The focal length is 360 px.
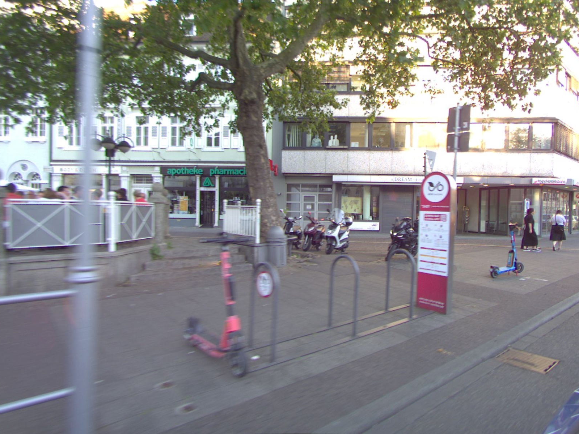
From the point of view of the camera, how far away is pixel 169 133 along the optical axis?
76.7ft

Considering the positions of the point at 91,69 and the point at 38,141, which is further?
the point at 38,141

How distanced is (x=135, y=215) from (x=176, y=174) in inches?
688

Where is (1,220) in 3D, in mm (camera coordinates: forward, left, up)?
(5222, 4102, -43)

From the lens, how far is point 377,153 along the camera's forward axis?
21.5m

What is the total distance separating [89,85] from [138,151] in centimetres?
2355

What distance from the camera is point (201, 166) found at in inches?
910

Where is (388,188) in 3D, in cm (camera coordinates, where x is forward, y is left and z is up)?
(2206, -613, 167)

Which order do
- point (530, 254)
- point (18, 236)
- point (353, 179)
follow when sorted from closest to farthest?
point (18, 236) < point (530, 254) < point (353, 179)

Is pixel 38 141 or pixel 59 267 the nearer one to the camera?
pixel 59 267

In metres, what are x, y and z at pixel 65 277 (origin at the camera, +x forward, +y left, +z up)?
(5.76, 3.53, -0.92)

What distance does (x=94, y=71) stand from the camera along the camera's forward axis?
6.89 feet

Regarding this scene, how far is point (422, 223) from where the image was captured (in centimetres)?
559

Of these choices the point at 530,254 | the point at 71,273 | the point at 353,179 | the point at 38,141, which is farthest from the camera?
the point at 38,141

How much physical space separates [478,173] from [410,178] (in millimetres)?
4274

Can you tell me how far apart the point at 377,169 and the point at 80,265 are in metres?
18.2

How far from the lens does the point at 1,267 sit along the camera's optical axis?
519 centimetres

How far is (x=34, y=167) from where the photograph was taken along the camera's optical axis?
24.6m

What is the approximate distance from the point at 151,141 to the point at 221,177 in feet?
16.4

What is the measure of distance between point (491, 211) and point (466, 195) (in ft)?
8.20

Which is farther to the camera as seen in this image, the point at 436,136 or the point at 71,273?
the point at 436,136

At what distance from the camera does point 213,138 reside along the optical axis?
27.3 meters

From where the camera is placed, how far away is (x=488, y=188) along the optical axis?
24.2 meters
